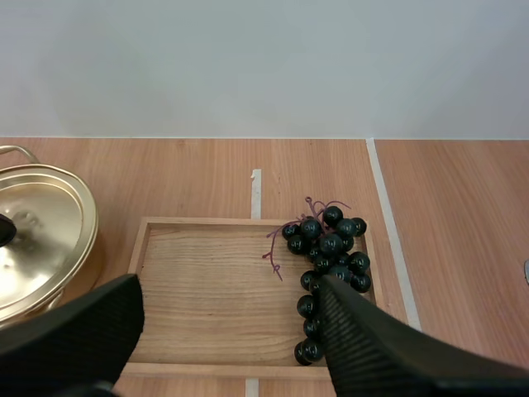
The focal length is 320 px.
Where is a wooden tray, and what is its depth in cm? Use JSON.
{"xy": [223, 318], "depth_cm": 32.0}
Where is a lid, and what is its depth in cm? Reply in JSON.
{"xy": [46, 202], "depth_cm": 32.2}
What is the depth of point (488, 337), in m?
0.317
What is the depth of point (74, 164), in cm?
44.2
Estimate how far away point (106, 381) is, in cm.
9.1
